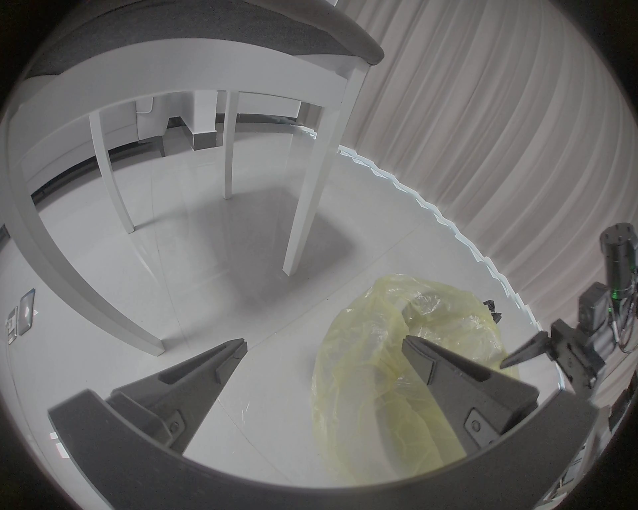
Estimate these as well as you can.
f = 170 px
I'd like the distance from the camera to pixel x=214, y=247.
Approximately 406 millimeters
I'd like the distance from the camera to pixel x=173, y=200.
Approximately 461 millimeters
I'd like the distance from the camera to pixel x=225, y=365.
Approximately 69 millimeters
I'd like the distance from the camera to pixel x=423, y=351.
Approximately 71 millimeters
